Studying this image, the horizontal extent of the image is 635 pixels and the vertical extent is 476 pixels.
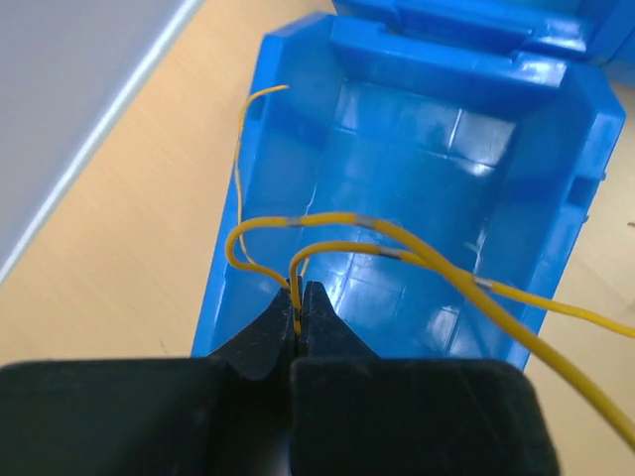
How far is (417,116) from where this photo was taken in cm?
25.8

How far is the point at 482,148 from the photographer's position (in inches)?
9.86

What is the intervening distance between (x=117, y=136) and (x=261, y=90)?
0.209 metres

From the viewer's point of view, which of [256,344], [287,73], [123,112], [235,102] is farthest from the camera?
[123,112]

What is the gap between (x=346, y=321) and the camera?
11.16 inches

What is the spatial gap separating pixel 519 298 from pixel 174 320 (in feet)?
0.905

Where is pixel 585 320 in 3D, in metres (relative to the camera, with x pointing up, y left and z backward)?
(-0.051, -0.176, -0.254)

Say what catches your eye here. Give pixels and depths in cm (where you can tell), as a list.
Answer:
- single yellow wire [337,221]
- open blue bin [556,149]: 17.3 cm

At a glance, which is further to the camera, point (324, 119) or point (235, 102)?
point (235, 102)

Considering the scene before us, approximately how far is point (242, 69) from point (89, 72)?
111 mm

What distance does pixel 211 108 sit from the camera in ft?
0.984

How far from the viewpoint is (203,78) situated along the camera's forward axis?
0.980 feet

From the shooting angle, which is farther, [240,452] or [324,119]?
[324,119]

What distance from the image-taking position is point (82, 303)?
356 millimetres

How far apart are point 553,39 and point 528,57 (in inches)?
0.49

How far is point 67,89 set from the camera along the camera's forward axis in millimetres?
278

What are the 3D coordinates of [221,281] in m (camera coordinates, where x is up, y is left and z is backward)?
(-0.018, 0.048, -0.189)

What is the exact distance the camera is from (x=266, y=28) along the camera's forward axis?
0.282 meters
